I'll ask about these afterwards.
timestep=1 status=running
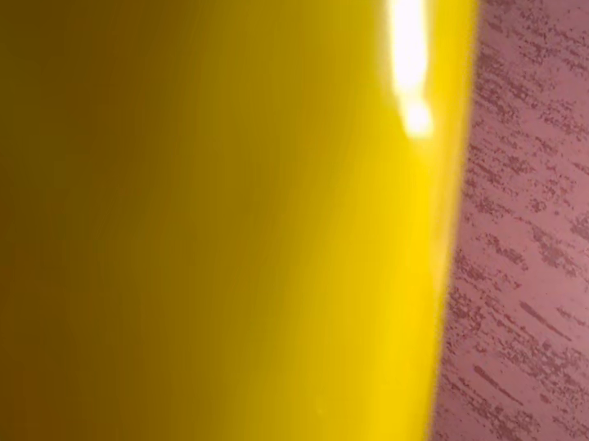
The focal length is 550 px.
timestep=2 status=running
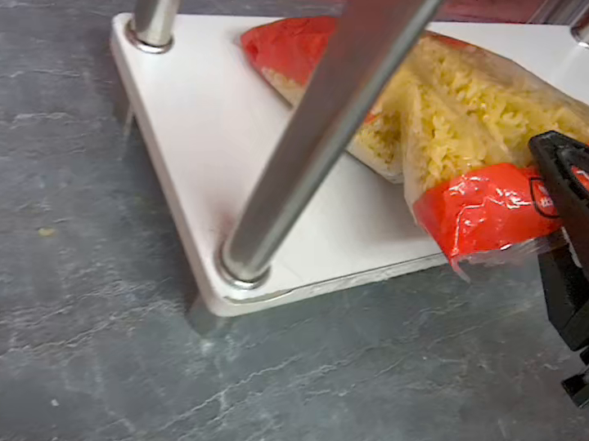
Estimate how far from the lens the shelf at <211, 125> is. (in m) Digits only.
0.323
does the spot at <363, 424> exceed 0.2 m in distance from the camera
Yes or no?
Yes.
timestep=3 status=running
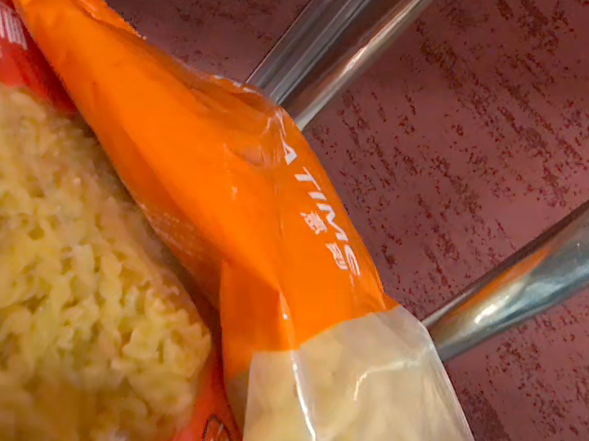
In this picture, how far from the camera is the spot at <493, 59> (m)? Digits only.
0.436
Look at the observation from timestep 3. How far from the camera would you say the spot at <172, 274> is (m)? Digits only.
0.168
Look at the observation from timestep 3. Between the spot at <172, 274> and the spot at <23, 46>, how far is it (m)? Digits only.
0.080
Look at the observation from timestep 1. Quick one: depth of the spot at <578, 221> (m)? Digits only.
0.664
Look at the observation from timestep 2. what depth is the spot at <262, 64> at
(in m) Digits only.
0.357
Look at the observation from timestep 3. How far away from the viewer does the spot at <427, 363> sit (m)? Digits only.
0.221
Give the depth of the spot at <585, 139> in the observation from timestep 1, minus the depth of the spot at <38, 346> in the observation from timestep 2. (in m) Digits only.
0.394
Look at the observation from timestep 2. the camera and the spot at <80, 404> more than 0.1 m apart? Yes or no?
Yes.
